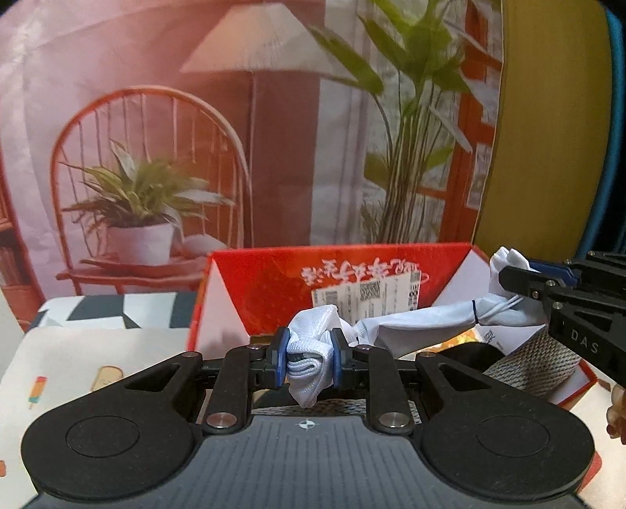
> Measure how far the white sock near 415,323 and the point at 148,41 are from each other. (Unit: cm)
approx 53.3 centimeters
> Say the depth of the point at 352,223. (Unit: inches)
It's 22.5 inches away.
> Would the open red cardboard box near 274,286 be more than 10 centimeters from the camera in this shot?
Yes.
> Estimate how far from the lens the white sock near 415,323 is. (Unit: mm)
That's 174 millimeters.
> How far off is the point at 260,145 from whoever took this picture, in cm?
Approximately 45.9 centimeters.
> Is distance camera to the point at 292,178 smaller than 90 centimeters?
Yes.
